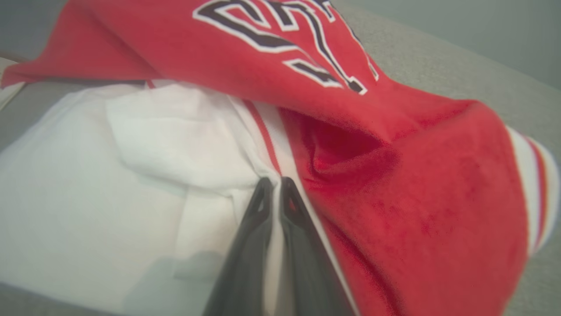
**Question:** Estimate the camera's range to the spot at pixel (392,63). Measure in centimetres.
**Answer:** 18.4

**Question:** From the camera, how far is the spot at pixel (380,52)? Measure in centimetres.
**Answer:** 19.0

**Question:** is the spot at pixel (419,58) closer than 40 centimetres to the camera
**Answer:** yep

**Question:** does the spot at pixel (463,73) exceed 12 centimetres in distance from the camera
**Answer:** yep

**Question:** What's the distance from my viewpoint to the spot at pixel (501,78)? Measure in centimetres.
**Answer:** 21.3

